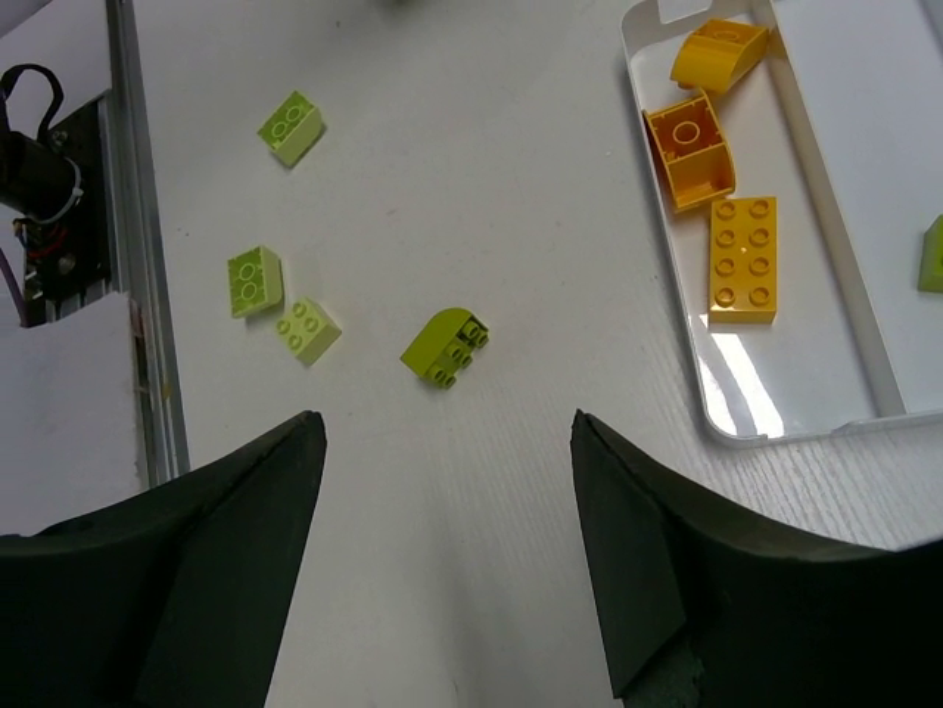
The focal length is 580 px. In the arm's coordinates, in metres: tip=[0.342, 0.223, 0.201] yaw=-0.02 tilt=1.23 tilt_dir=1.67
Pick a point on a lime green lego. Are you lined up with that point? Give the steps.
Lime green lego: at (444, 347)
Where the gripper would land if it went straight down: (568, 493)
Error right in the picture ≈ -0.063 m
Error up in the picture ≈ 0.081 m
Picture right, in the arm's axes = (cos(yaw), sin(yaw)) = (cos(-0.02), sin(-0.02)) = (1.000, -0.020)
Picture up, in the arm's axes = (-sin(yaw), cos(yaw)) = (0.020, 1.000)
Move = error right × picture right + error up × picture up = -0.063 × (1.000, -0.020) + 0.081 × (0.020, 1.000) = (-0.061, 0.082) m
Target = tip + move = (0.342, 0.223) + (-0.061, 0.082) = (0.281, 0.305) m
Length of the move = √((-0.061)² + 0.082²) = 0.102 m
Lined up (within 0.02 m)? 0.102 ≥ 0.02, so no
